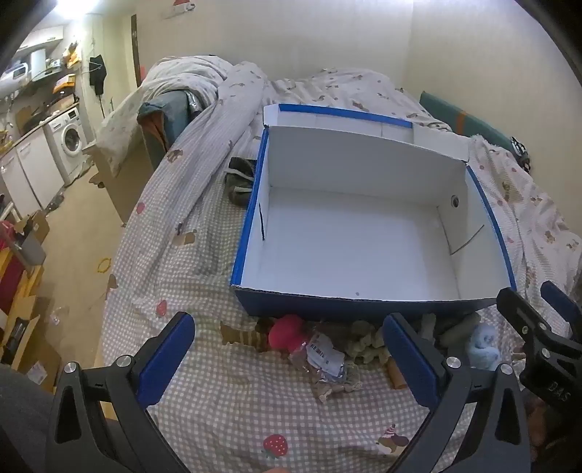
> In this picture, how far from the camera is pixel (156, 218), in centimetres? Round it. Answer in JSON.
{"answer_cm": 34}
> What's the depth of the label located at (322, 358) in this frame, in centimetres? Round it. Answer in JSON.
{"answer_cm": 21}
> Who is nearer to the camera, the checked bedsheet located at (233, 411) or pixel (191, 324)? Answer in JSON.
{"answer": "pixel (191, 324)"}
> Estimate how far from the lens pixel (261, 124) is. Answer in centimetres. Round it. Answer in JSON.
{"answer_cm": 71}
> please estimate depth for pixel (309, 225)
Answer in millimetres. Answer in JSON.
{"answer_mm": 344}
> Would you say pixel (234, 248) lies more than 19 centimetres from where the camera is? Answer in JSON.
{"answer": true}
